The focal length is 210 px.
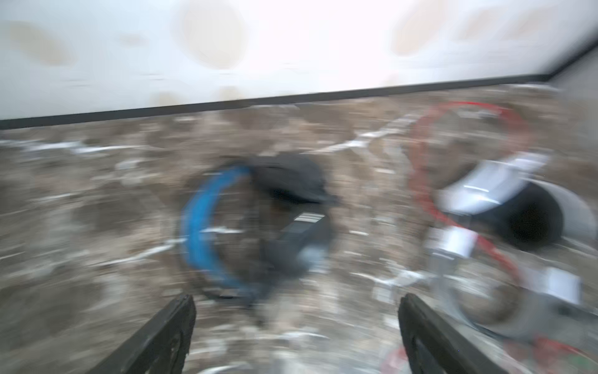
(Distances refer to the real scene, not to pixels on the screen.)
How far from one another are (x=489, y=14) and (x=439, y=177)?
0.888 ft

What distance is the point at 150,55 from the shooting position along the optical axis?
30.9 cm

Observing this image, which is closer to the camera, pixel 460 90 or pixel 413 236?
pixel 413 236

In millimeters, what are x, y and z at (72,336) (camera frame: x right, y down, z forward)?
(-272, 169, 252)

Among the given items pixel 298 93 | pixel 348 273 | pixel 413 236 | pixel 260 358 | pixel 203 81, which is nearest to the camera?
pixel 260 358

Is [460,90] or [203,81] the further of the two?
[460,90]

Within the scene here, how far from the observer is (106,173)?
319 mm

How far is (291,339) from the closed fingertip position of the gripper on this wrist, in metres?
0.223

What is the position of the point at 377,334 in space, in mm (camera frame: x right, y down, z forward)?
(109, 187, 283)

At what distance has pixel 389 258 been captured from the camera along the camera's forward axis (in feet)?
1.041

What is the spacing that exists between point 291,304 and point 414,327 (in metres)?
0.232

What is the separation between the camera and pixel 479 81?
46.2 cm

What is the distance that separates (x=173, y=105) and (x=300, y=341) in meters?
0.417

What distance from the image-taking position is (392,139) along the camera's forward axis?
38.8 centimetres

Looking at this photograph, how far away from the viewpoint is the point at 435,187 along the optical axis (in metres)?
0.364

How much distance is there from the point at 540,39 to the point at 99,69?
31.67 inches

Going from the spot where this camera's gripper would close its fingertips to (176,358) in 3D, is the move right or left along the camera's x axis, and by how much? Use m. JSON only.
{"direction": "left", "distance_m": 0.044}

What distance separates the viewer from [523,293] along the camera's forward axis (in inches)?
12.55

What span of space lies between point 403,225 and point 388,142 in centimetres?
14.4

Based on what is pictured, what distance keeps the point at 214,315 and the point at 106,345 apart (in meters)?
0.126

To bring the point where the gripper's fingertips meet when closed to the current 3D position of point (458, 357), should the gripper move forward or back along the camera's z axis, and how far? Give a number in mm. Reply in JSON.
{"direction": "back", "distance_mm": 35}

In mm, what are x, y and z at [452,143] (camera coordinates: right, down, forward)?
(297, -77, 398)

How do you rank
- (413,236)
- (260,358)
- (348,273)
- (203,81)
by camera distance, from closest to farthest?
(260,358), (348,273), (413,236), (203,81)

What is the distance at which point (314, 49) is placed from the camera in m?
0.355

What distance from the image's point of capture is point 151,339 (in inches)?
2.53

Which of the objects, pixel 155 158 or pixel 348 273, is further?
pixel 155 158

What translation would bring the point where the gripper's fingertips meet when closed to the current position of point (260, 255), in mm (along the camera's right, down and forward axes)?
(-51, 42, 208)
